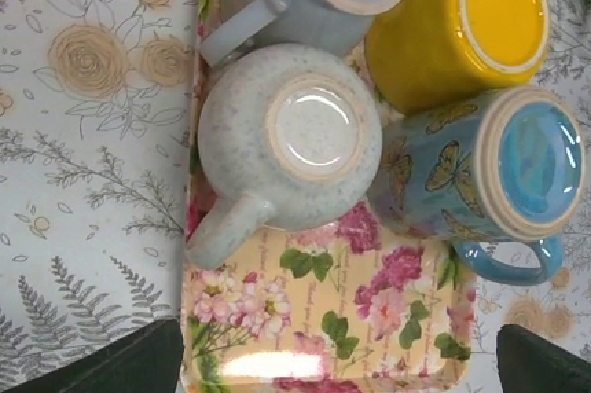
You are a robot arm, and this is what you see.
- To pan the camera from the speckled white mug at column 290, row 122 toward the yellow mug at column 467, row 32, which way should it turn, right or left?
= right
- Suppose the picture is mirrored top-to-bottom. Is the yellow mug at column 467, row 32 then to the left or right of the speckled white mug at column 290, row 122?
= right
